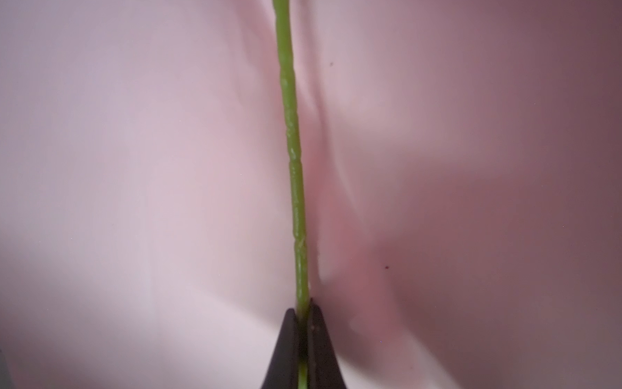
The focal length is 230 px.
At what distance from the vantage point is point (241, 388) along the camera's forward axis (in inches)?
4.65

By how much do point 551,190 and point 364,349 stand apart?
0.285 ft

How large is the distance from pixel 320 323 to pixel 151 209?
0.088 metres

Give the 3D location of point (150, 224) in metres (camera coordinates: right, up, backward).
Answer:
(-0.077, -0.013, -0.109)

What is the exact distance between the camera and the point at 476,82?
0.253 ft

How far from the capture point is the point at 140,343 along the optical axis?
12.5 centimetres

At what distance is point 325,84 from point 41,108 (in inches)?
5.67

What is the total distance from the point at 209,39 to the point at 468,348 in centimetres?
14.7

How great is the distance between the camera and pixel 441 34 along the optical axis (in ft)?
0.249

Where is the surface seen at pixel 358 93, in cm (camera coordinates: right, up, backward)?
(1.6, 3.3, -8.2)

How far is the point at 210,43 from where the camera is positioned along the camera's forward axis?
0.086 m

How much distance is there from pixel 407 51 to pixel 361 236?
0.208 ft

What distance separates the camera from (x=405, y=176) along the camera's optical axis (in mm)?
86

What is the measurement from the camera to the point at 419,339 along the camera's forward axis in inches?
3.82

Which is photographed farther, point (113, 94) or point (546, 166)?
point (113, 94)

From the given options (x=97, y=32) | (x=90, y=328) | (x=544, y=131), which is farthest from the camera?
(x=90, y=328)

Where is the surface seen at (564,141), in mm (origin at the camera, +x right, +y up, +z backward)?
(79, 16, -76)

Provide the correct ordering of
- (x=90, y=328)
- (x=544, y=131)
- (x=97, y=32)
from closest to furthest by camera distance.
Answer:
(x=544, y=131) < (x=97, y=32) < (x=90, y=328)

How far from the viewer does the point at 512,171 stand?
0.263ft

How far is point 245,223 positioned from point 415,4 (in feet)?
0.316

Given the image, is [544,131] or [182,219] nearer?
[544,131]

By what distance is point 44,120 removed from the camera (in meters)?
0.112

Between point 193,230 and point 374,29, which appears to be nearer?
point 374,29
